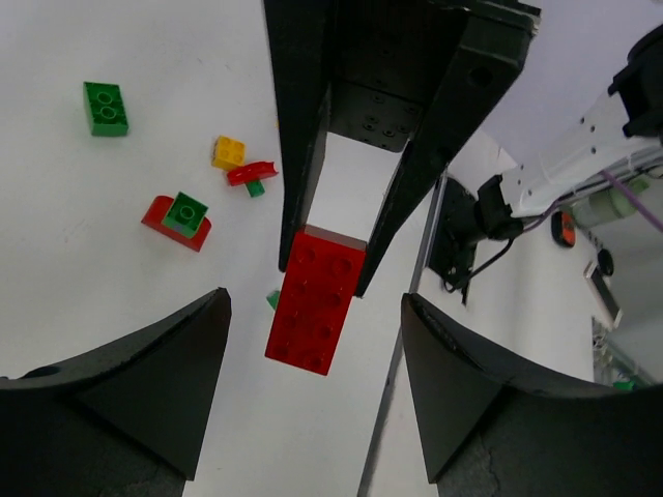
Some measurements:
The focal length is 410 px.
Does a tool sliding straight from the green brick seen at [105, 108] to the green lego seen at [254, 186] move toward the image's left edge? no
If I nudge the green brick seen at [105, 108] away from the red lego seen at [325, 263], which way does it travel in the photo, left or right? left
